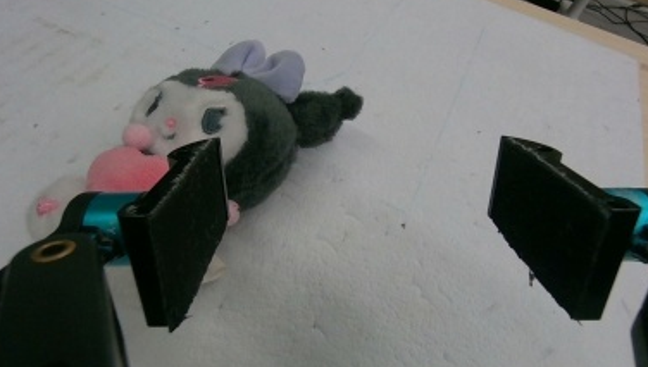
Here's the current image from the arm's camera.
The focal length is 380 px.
Query: The spot at pixel (392,61) is how far from the camera?
Result: It's about 25.6 cm away.
Query: What is the distance between the camera and the small plush toy seen at (223,124)?
Result: Estimated at 13.6 cm.
Query: how far behind the spot at pixel (81,336), depth-wise, is the spot at pixel (128,12)?
Result: Approximately 20.1 cm.
Query: Estimate how far from the lens the spot at pixel (317,87) is.
Result: Roughly 23.0 cm.
Query: How far off is the spot at pixel (99,181) from whoever took this picture?
Result: The spot at pixel (99,181) sits about 11.9 cm away.
Query: Is it the spot at pixel (416,312) or the spot at pixel (23,54) that's closer to the camera?
Result: The spot at pixel (416,312), it seems.
Query: Based on this photo, what's the distance between the spot at pixel (317,87) and the small plush toy seen at (223,124)?
Result: Close to 10.7 cm.
